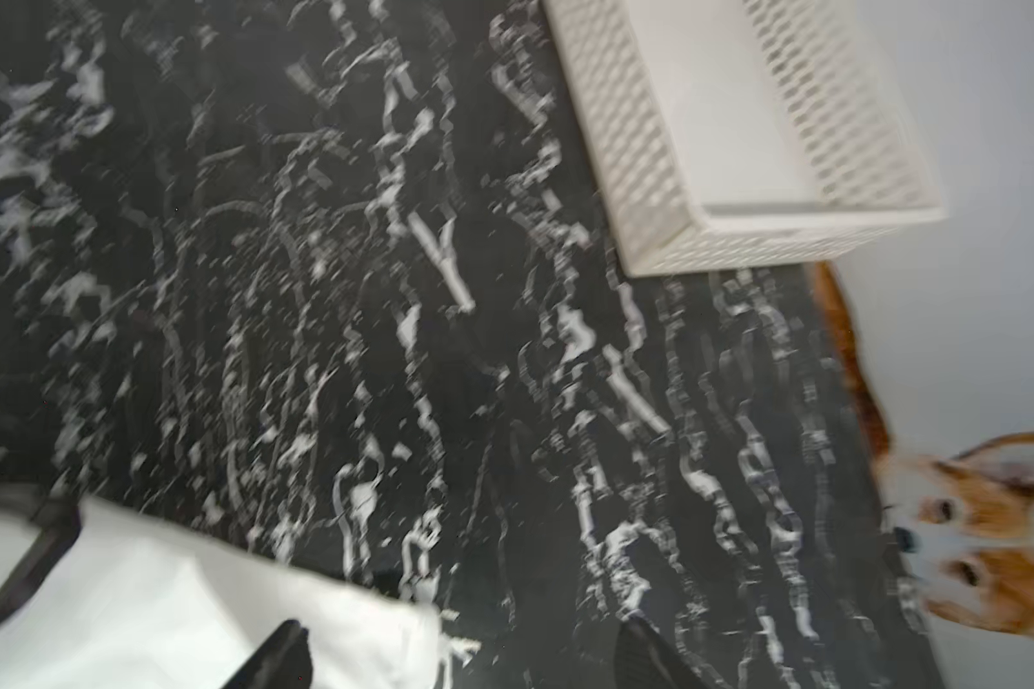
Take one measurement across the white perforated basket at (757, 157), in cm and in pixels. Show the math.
Actual span ≈ 26.8 cm
Opposite edges: (586, 139), (903, 108)
Span in the image = √((903 − 586)² + (139 − 108)²) = 319 px
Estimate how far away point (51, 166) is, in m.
0.265
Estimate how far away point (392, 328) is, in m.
0.293
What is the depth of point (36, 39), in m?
0.282
